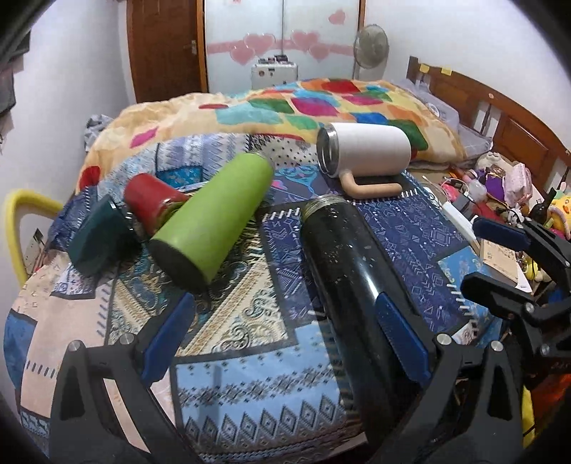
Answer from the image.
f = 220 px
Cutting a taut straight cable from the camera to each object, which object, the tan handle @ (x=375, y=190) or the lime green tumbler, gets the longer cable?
The tan handle
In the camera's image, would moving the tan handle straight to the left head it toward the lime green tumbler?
Yes
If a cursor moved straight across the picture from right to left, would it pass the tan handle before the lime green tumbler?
Yes
